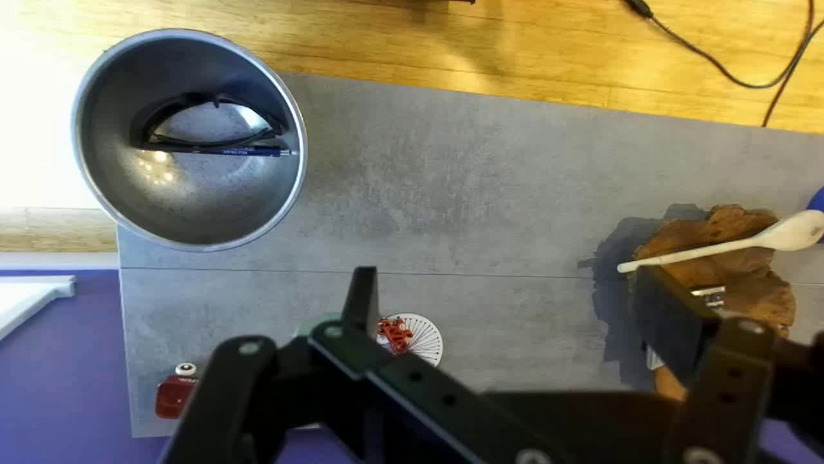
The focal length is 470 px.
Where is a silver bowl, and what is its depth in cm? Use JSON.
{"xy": [206, 216], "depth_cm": 49.4}
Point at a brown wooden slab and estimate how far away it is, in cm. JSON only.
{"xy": [759, 283], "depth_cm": 68.4}
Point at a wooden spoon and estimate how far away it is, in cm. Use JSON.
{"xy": [740, 246], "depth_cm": 61.2}
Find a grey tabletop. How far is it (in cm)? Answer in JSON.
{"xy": [477, 154], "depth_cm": 56.3}
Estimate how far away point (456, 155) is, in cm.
55.8
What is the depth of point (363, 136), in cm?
53.0
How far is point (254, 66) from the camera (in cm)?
42.1
